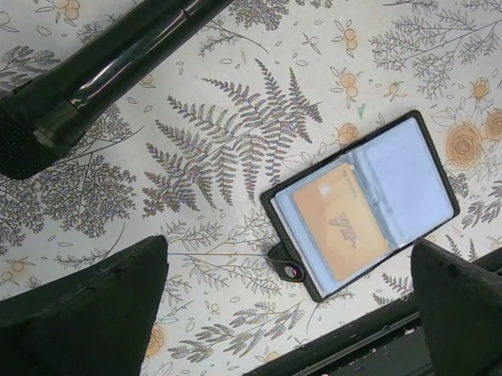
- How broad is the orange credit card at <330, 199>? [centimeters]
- Around 5.4 centimeters across.
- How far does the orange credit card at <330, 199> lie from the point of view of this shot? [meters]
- I'd say 0.329 meters.
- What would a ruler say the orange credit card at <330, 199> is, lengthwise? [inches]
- It's about 3.3 inches long.
